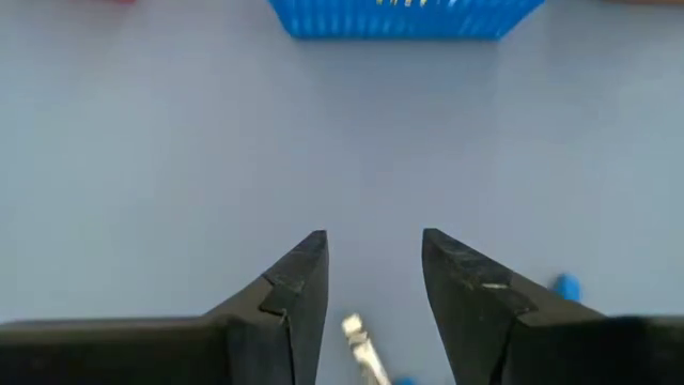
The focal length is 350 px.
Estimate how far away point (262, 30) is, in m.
0.20
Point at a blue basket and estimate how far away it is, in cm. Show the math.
Pixel: (367, 19)
Edges: (280, 19), (521, 19)
Span in pixels = 521 - 280 = 241 px
Actual span ≈ 11.9 cm
Depth = focal length * actual span / span in pixels = 350 * 11.9 / 241 = 17.3 cm
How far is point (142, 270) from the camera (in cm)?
16.7
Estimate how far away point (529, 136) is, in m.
0.19
